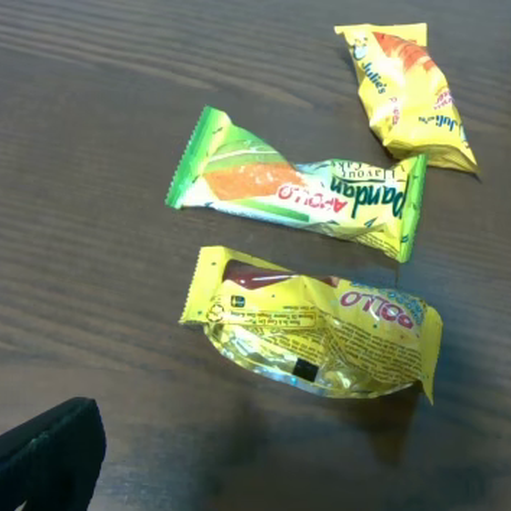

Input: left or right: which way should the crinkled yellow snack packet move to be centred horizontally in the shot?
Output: Left.
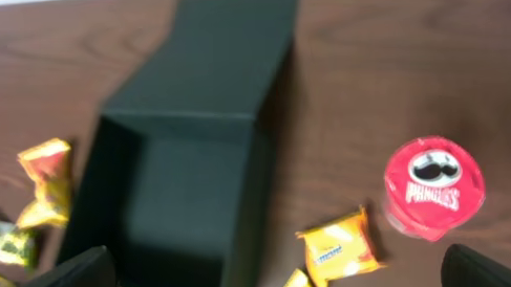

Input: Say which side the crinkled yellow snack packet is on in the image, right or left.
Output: Right.
